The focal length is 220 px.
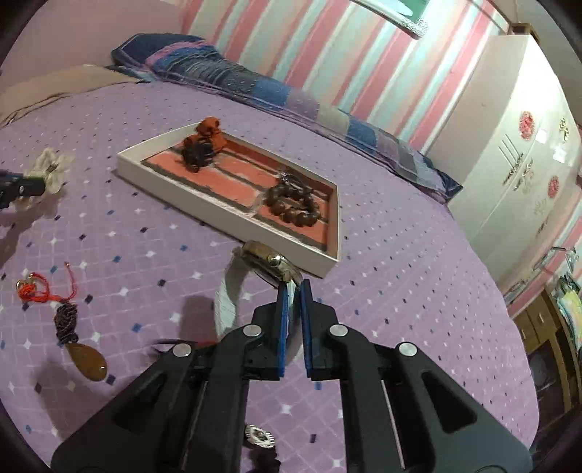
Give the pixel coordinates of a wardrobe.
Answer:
(517, 152)

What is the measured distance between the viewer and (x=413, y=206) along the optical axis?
0.751 metres

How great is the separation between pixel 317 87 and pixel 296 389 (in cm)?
168.7

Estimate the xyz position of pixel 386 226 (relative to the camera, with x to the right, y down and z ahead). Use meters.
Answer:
(0.221, -0.012, 0.487)

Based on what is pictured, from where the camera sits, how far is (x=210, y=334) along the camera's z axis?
0.162 meters

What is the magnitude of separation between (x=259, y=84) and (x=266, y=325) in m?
1.090

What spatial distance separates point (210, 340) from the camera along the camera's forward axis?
157 millimetres

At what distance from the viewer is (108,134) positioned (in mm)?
303

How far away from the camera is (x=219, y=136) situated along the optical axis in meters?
0.376

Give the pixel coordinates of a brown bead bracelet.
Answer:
(292, 207)

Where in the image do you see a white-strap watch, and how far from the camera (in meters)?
(269, 265), 0.122 meters

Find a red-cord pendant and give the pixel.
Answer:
[66, 320]

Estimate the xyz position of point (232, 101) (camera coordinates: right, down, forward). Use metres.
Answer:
(-0.258, -0.580, 0.858)

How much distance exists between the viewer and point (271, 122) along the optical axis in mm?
772

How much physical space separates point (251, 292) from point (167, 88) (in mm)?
938

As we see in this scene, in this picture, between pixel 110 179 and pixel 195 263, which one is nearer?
pixel 195 263

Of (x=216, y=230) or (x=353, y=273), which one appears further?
(x=353, y=273)

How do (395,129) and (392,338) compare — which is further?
(395,129)

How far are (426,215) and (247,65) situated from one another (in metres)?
1.519

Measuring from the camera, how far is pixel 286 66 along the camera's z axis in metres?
1.288

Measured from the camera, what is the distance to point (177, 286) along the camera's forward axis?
0.590ft
